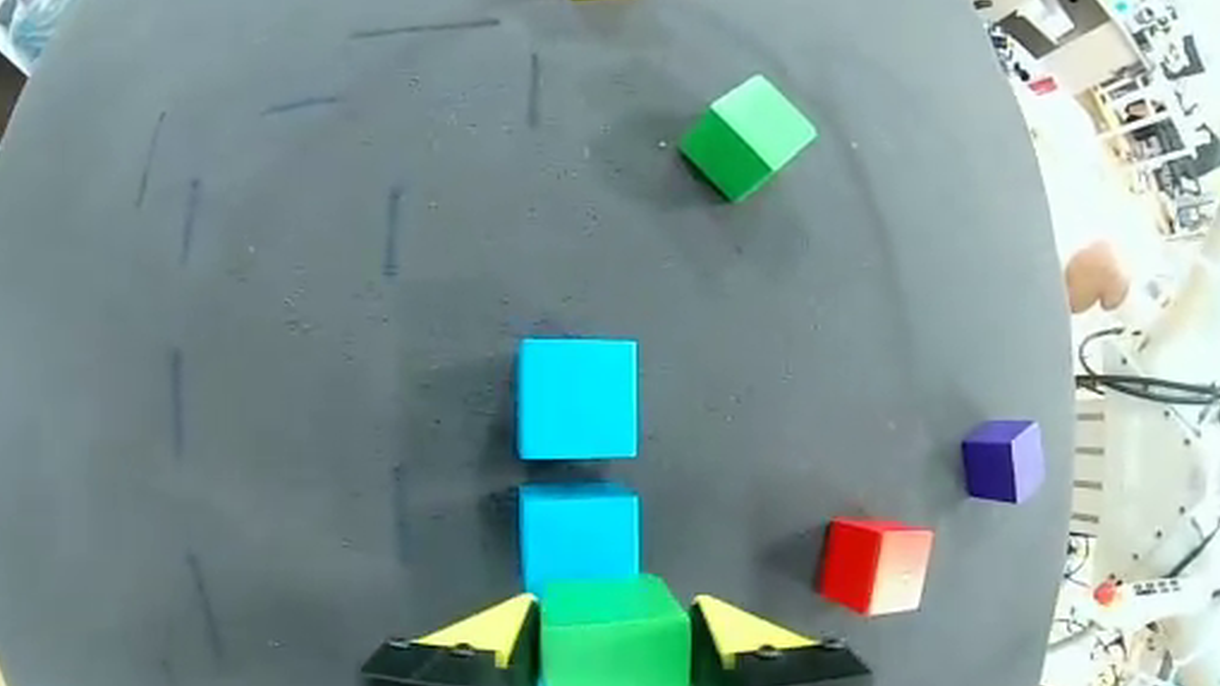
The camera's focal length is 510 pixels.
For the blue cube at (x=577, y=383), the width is 0.030 metres.
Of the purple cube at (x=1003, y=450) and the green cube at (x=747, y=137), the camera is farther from the purple cube.
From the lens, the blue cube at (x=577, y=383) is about 0.126 metres away.
